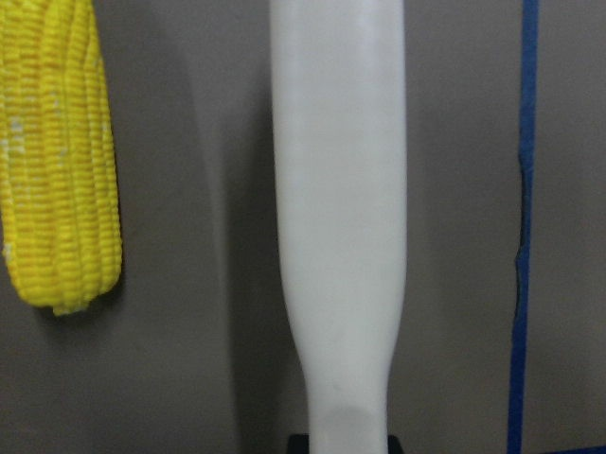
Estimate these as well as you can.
Next: the corn at (x=62, y=160) or the brush handle at (x=341, y=208), which is closer to the camera?
=> brush handle
please estimate depth for the spot at (x=466, y=128)
(in cm) No need to be exact. Leave out the unit.
=> 26
Depth check: is the spot at (x=575, y=410) in front of the spot at (x=159, y=121) from the camera's point of view?
=> no
What's the camera's distance to the spot at (x=445, y=32)? (in cm) No need to be exact. Leave out the unit.
=> 25
how far away is the spot at (x=200, y=309) from the camera in this shot
(in cm) No need to be exact. Leave out the unit.
=> 26
What distance separates the spot at (x=344, y=57) from the camera? (in cm) No need to be exact. Leave out the unit.
=> 11
The spot at (x=396, y=231) closer than 7 cm to the lens?
=> no
